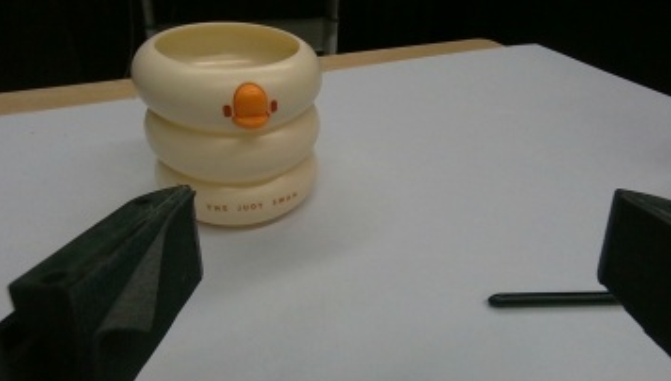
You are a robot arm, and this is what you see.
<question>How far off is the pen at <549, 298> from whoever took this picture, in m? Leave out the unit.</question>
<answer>0.220</answer>
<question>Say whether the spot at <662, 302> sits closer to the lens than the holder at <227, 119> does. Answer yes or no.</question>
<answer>Yes.</answer>
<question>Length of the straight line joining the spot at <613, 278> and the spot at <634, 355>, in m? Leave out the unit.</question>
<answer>0.162</answer>
